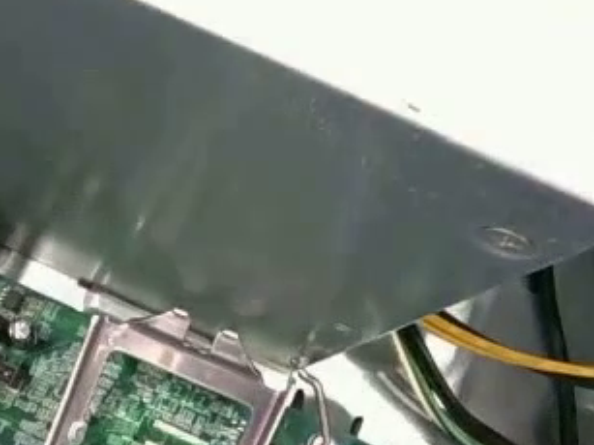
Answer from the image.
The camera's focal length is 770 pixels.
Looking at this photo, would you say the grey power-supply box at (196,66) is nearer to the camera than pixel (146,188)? yes
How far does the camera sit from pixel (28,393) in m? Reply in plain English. In this image, the depth of pixel (28,393) is roughly 0.184 m.
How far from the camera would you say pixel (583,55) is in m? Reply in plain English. Looking through the camera, pixel (583,55) is about 0.069 m away.
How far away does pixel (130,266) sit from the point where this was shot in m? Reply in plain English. The camera sees pixel (130,266) at a depth of 0.161 m.
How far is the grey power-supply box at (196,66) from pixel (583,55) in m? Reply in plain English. The grey power-supply box at (196,66) and pixel (583,55) are 0.032 m apart.
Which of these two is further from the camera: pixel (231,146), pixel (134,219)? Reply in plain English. Between pixel (134,219) and pixel (231,146), the one that lies farther from the camera is pixel (134,219).
